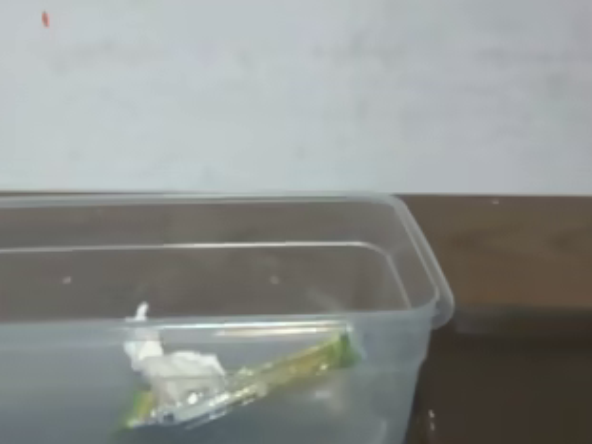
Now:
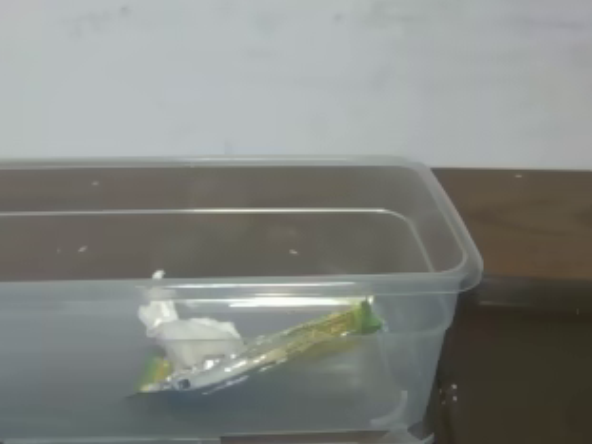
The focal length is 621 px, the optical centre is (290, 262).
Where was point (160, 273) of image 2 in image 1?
[144, 307]
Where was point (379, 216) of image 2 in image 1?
[357, 248]
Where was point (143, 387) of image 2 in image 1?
[129, 422]
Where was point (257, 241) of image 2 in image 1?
[240, 273]
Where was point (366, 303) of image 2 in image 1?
[345, 336]
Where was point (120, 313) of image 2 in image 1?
[106, 345]
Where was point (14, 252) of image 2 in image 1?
[0, 287]
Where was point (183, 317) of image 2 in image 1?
[168, 351]
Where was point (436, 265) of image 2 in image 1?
[411, 299]
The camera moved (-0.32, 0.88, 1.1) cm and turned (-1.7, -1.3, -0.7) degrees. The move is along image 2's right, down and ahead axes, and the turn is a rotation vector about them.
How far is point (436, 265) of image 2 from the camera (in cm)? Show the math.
Same point in image 1: (411, 299)
Lens distortion: small
Corrected for the turn = (411, 299) rotated by (1.7, 1.3, 0.7) degrees = (425, 282)
Parallax in y = 282 - 265 = 17 px
Pixels from centre = 282 - 262 = 20 px
Depth = (focal length * move down - pixels from centre * move ahead) / parallax = (621 * 0.88 - 20 * 1.1) / 17 = (546.48 - 22) / 17 = 524.48 / 17 = 30.9 cm
